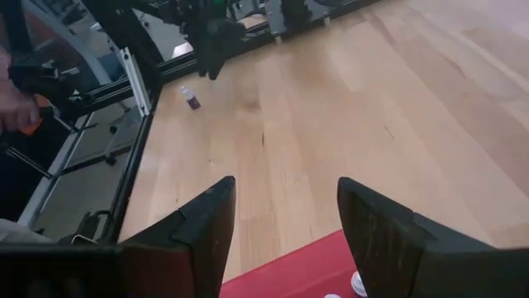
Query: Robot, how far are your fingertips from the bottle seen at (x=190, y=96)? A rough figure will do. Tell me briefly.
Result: The bottle seen at (x=190, y=96) sits 444 mm from the gripper's fingertips.
